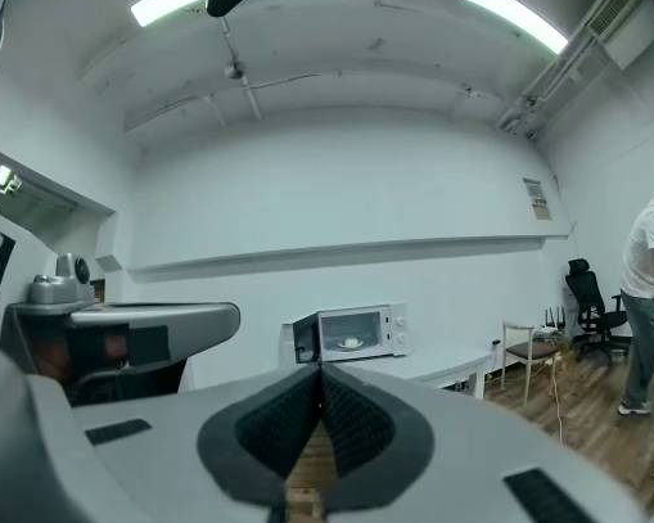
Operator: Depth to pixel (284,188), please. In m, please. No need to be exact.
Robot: 1.7 meters
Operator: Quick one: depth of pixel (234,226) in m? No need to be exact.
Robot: 1.6 meters
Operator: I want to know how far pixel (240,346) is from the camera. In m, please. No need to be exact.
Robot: 1.6 meters
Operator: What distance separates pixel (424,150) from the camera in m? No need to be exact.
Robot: 1.8 meters
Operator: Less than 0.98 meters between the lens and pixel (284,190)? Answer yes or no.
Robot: no
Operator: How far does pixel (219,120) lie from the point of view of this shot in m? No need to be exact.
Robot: 1.8 meters
